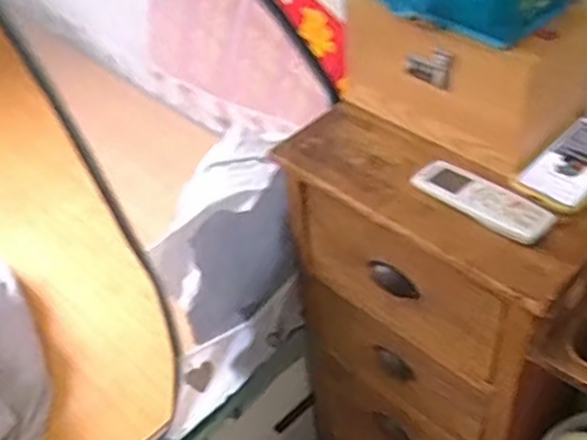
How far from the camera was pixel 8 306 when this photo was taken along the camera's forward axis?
1138 mm

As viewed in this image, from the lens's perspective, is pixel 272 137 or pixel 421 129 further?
pixel 272 137

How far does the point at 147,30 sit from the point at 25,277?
2.054ft

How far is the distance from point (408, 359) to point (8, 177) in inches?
40.37

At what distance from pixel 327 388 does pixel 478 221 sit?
581 mm

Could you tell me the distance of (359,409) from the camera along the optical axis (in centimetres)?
115.6

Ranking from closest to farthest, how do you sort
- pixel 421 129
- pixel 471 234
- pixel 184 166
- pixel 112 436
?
pixel 471 234 → pixel 421 129 → pixel 112 436 → pixel 184 166

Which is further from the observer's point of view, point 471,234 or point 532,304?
point 471,234

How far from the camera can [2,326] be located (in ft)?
3.598

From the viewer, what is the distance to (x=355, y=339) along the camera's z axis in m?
1.023

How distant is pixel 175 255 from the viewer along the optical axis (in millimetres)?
1174

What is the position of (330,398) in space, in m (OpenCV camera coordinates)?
(0.067, 0.321, 1.229)

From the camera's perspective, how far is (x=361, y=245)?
863mm

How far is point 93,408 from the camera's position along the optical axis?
3.555 feet

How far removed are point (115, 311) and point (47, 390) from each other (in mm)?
174

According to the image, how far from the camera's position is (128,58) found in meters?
1.658

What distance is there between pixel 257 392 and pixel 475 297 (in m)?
0.487

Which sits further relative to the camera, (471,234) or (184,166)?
(184,166)

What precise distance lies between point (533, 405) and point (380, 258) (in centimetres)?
44.5

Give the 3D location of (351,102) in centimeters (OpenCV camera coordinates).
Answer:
(8.1, -16.4, 96.6)

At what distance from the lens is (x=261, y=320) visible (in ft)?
3.295

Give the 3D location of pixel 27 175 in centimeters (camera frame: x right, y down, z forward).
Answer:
(-57.2, -9.4, 151.1)

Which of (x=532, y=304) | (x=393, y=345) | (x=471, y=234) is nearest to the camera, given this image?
(x=532, y=304)
